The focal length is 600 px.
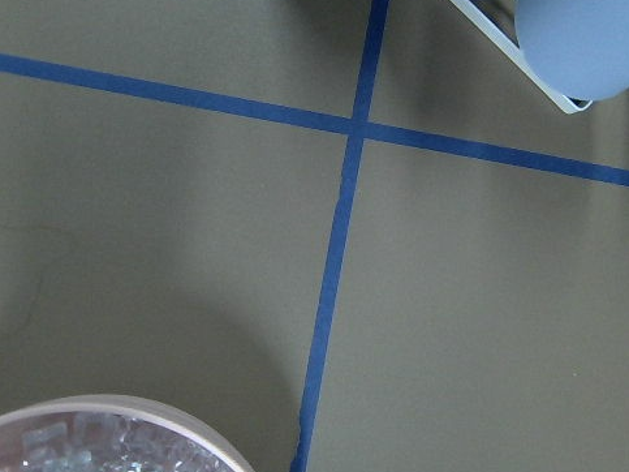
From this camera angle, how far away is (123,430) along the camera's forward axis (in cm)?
32.8

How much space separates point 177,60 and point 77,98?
62 millimetres

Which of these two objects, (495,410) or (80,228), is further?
(495,410)

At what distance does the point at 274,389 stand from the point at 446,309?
0.382 feet

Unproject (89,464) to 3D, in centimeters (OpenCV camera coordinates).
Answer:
(-12.1, 12.3, 32.5)

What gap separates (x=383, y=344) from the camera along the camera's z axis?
372 mm

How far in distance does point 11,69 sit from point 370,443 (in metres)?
0.308

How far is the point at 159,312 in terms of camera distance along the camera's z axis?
360 millimetres

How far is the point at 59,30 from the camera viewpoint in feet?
1.135

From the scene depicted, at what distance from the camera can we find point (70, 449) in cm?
32.5

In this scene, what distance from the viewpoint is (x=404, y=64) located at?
1.193 feet

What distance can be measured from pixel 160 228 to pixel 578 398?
28.2 cm

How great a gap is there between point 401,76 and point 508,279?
14.2cm

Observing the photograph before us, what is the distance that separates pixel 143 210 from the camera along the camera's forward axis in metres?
0.356

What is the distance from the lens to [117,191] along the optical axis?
0.354 metres

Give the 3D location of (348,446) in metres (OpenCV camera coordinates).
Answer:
(0.021, 0.130, 0.374)

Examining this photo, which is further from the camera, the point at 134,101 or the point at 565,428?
the point at 565,428

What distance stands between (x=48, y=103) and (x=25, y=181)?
4.7 centimetres

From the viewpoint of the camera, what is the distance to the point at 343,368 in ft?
1.218

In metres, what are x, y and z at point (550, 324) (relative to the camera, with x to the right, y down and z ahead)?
(0.149, 0.055, 0.381)

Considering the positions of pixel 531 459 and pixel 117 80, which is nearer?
pixel 117 80
